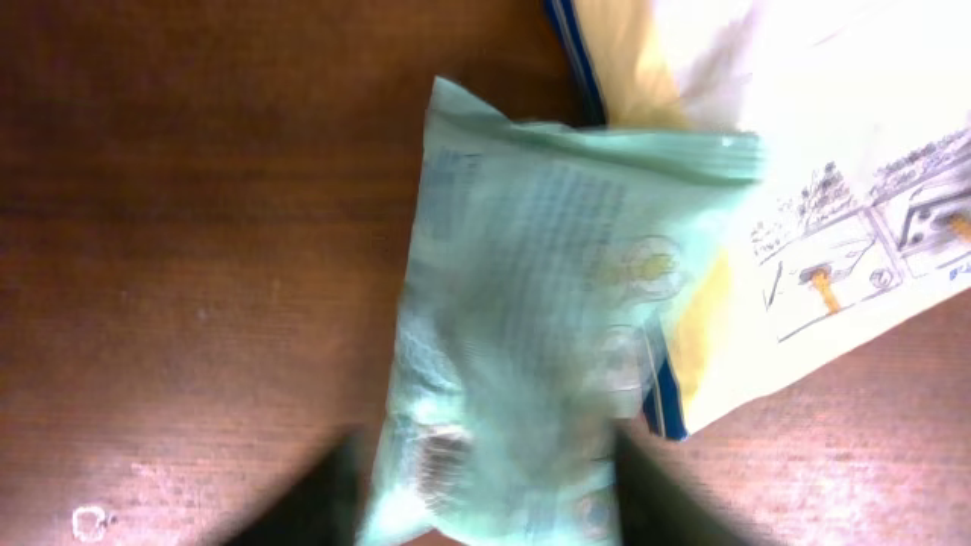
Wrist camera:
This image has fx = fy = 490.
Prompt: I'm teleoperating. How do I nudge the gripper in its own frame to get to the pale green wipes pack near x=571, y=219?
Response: Right 2.0 cm; up 3.4 cm; forward 3.5 cm

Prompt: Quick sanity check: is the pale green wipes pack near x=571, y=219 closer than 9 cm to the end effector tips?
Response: Yes

